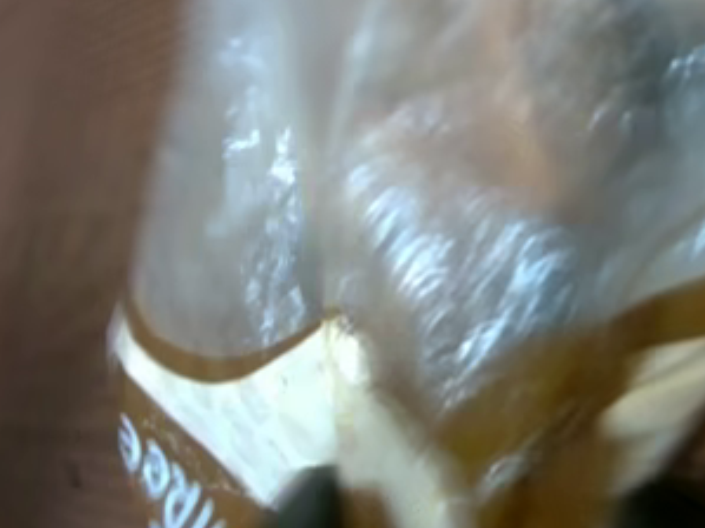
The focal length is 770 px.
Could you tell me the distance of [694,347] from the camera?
0.083 metres

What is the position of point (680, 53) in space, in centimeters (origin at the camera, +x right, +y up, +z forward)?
(3.8, 2.5, 8.4)

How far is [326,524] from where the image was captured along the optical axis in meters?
0.085

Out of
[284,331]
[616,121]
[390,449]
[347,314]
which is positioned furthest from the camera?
[284,331]

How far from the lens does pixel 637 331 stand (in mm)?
86

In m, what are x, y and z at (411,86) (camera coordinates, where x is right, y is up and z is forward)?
(0.010, 0.030, 0.127)

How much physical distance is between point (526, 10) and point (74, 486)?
224 millimetres

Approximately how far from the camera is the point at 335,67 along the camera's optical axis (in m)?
0.148

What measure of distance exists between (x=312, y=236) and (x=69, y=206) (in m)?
0.152

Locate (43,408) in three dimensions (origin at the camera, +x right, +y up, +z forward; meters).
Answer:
(-0.105, -0.050, 0.294)

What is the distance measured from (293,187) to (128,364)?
0.313 ft

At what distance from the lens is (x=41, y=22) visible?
30.2 centimetres

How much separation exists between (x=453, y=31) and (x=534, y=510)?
0.072m

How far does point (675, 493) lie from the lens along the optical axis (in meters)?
0.092

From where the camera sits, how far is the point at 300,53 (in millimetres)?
159

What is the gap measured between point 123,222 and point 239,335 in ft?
0.263

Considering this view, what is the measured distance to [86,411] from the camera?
26.0cm

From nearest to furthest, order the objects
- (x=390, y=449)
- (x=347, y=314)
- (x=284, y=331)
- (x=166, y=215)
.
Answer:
(x=390, y=449)
(x=347, y=314)
(x=284, y=331)
(x=166, y=215)

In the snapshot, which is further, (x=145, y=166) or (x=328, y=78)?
(x=145, y=166)

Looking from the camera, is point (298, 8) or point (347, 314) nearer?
point (347, 314)

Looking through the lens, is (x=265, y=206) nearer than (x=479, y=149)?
No

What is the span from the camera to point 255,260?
0.171 m

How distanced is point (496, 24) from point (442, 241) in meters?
0.033
